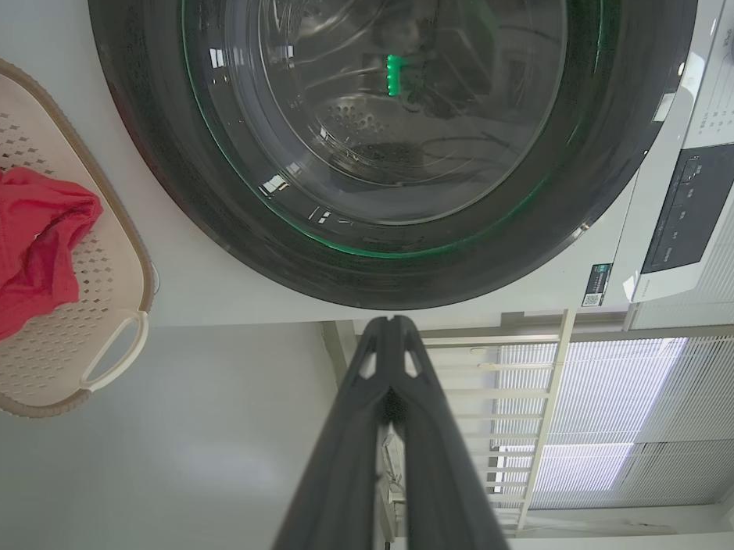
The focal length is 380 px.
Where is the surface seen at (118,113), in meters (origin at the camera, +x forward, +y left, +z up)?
(0.413, 0.260, 0.170)

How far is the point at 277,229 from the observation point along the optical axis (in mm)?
425

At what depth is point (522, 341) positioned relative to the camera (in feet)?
5.470

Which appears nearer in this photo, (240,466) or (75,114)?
(75,114)

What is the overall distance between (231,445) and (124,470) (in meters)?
0.349

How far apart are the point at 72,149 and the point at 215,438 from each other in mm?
702

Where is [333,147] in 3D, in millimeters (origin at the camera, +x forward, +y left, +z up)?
(437, 36, 144)

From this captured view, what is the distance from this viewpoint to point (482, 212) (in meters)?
0.404

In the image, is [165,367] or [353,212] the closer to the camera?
[353,212]

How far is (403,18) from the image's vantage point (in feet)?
1.210

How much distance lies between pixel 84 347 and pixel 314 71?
40.2 cm

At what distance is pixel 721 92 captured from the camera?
0.350 meters

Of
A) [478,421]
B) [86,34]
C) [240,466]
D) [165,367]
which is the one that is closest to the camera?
[86,34]

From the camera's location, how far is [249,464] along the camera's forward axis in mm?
1019

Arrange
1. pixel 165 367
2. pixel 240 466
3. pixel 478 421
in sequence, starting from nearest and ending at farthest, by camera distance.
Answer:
pixel 165 367
pixel 240 466
pixel 478 421

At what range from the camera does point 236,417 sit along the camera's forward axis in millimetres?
985

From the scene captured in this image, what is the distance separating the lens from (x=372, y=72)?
398mm

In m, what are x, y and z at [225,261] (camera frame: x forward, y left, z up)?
(0.507, 0.183, 0.017)

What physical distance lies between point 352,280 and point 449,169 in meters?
0.166

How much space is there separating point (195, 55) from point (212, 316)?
1.137 feet

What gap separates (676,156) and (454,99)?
0.251 m

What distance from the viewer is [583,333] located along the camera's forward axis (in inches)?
58.55
